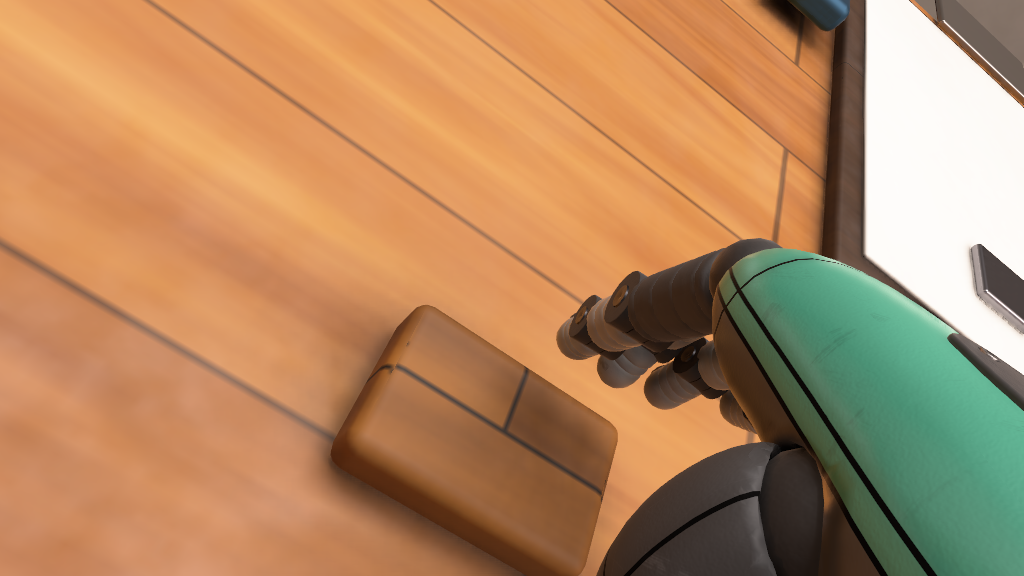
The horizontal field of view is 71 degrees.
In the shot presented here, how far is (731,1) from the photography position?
1.757 ft

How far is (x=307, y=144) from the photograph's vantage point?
0.28 meters

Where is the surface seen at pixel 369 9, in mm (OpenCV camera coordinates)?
(-66, -129, 329)

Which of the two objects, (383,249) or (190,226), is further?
(383,249)

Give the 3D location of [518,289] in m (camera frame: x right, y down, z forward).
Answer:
(0.003, 0.001, 0.299)

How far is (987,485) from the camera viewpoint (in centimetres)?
7.4

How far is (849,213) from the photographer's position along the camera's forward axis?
17.74 inches

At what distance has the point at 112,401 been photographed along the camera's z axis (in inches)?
7.97

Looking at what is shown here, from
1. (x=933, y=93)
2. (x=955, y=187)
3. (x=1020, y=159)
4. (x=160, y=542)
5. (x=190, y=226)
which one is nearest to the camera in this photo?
(x=160, y=542)

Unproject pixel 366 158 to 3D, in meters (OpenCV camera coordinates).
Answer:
(-0.059, -0.053, 0.289)

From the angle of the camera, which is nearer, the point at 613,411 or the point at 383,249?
the point at 383,249

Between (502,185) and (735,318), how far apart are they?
213mm

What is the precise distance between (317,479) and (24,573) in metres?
0.08

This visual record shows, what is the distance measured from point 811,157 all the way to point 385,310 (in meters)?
0.35

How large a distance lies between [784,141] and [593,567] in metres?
0.34

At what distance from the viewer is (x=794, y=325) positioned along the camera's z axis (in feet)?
0.35

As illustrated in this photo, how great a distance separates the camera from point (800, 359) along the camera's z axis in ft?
0.33

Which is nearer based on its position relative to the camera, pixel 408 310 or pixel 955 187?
pixel 408 310

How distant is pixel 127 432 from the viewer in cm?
20.1

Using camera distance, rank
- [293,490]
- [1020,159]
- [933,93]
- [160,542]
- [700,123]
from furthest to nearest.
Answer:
[1020,159]
[933,93]
[700,123]
[293,490]
[160,542]

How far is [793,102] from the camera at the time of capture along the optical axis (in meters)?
0.51

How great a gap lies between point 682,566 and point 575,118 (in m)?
0.30

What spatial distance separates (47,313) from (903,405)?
0.22m
